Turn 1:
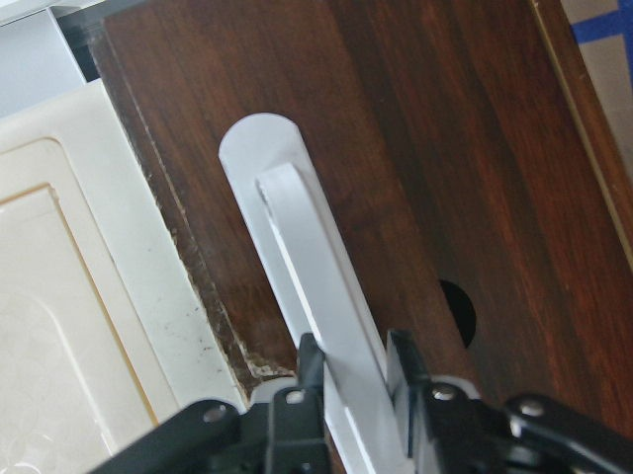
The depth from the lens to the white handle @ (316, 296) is 0.145 meters.
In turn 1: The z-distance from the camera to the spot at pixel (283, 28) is 0.181 meters.
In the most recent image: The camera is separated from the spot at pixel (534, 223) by 0.214 meters.
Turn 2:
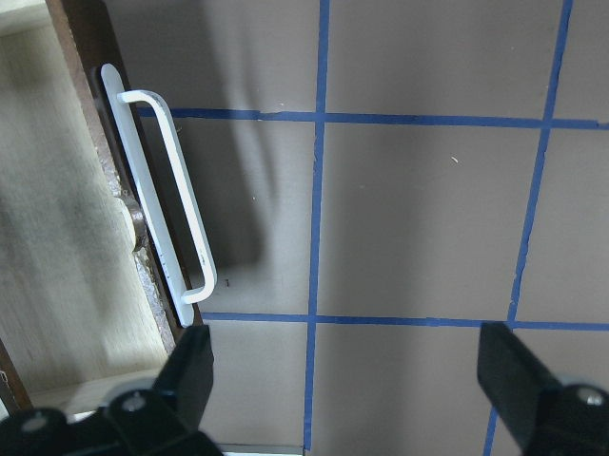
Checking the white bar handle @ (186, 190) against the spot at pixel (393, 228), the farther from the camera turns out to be the spot at pixel (393, 228).
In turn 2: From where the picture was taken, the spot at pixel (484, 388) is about 0.138 meters away.
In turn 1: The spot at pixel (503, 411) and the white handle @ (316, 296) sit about 0.063 meters from each other.
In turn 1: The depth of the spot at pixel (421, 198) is 0.209 meters.
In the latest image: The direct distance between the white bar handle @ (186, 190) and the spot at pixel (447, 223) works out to 0.296 meters.
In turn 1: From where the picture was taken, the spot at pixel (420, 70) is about 0.207 meters away.
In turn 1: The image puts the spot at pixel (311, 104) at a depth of 0.182 meters.
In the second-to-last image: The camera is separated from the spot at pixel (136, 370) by 0.206 meters.
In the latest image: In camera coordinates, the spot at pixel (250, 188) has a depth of 0.489 meters.
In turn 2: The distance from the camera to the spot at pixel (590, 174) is 0.481 meters.
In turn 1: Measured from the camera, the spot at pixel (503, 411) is 0.105 meters away.
